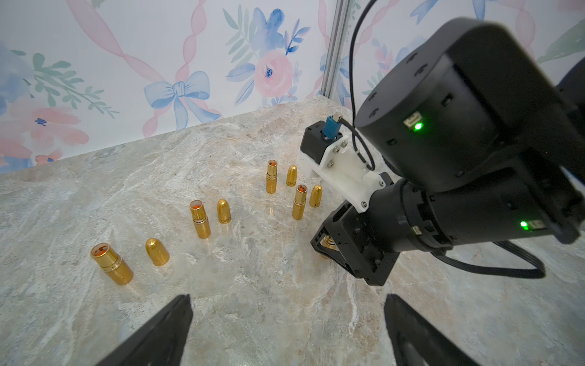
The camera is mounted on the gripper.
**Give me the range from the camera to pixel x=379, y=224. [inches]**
7 inches

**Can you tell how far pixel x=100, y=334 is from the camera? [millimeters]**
213 millimeters

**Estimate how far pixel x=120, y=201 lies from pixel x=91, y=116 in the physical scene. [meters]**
0.20 meters

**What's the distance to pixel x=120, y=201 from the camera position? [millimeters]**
335 millimeters

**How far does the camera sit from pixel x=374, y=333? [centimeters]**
24 centimeters

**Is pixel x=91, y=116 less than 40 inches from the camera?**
yes

